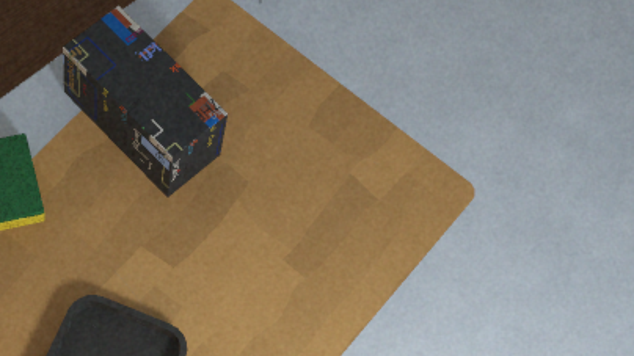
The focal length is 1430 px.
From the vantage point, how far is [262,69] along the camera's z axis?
4.854ft

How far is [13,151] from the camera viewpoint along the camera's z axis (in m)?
1.37

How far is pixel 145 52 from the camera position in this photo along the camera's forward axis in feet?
4.47

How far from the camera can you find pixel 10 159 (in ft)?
4.49

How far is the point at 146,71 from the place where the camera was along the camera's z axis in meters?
1.36

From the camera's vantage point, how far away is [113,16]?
137.6 cm

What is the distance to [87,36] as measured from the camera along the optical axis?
53.63 inches

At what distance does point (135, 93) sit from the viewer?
1344 millimetres
